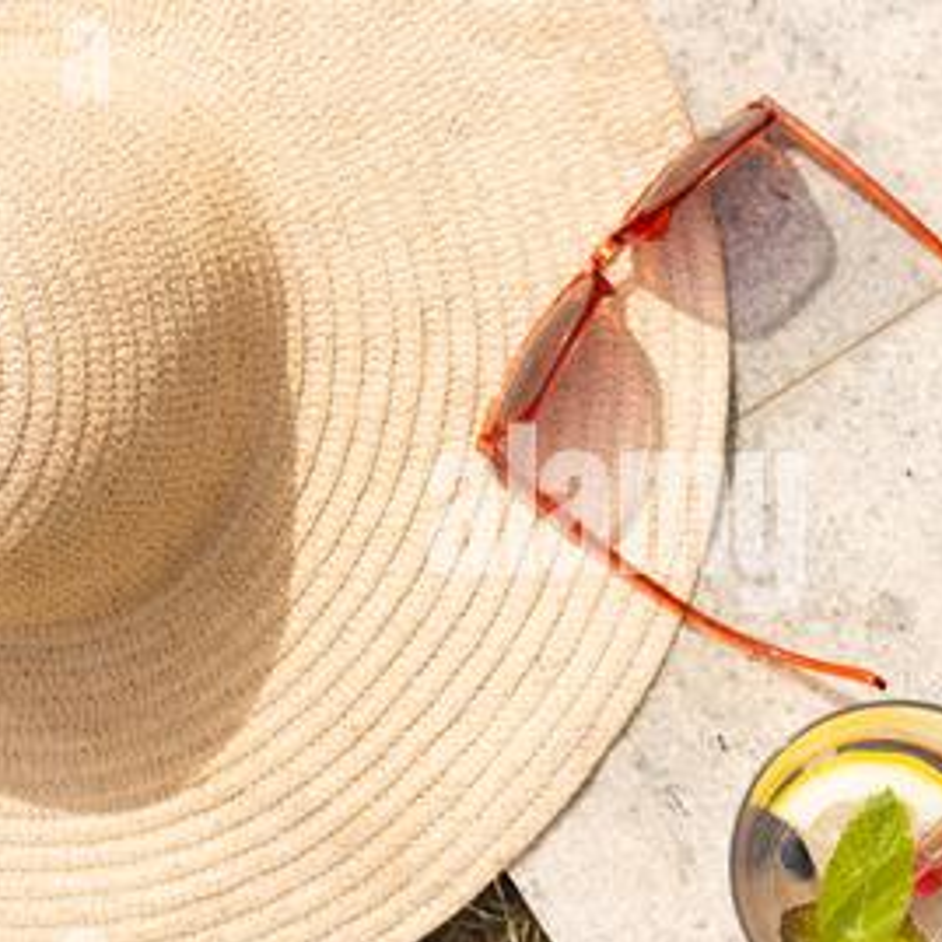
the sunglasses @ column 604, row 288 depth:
69 centimeters
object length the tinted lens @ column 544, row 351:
5 centimeters
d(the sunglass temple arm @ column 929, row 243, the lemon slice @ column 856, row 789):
16 centimeters
